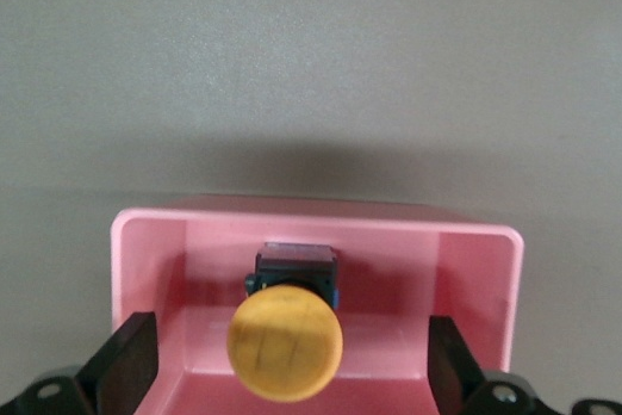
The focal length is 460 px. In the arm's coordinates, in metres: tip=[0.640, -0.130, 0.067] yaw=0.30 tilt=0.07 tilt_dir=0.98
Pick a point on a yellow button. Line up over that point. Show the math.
Yellow button: at (285, 333)
Going straight down, the gripper lands at: (296, 327)
Gap right in the picture ≈ -0.004 m
Gap up in the picture ≈ 0.005 m
Picture right, in the arm's axes = (cos(yaw), sin(yaw)) = (cos(0.30), sin(0.30)) = (0.955, 0.296)
Picture up, in the arm's axes = (-sin(yaw), cos(yaw)) = (-0.296, 0.955)
Move = gap right · picture right + gap up · picture up = -0.004 · (0.955, 0.296) + 0.005 · (-0.296, 0.955) = (-0.005, 0.004) m
New position = tip + move = (0.640, -0.130) + (-0.005, 0.004) = (0.635, -0.126) m
Distance to move = √((-0.005)² + 0.004²) = 0.006 m
Lined up before moving (within 0.02 m)? 0.006 < 0.02, so yes
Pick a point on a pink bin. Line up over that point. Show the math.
Pink bin: at (415, 261)
Going straight down, the gripper lands at: (296, 327)
Gap right in the picture ≈ 0.060 m
Gap up in the picture ≈ 0.002 m
Picture right, in the arm's axes = (cos(yaw), sin(yaw)) = (cos(0.30), sin(0.30)) = (0.955, 0.296)
Picture up, in the arm's axes = (-sin(yaw), cos(yaw)) = (-0.296, 0.955)
Move = gap right · picture right + gap up · picture up = 0.060 · (0.955, 0.296) + 0.002 · (-0.296, 0.955) = (0.057, 0.020) m
New position = tip + move = (0.640, -0.130) + (0.057, 0.020) = (0.697, -0.110) m
Distance to move = √(0.057² + 0.020²) = 0.060 m
Lined up before moving (within 0.02 m)? 0.060 ≥ 0.02, so no
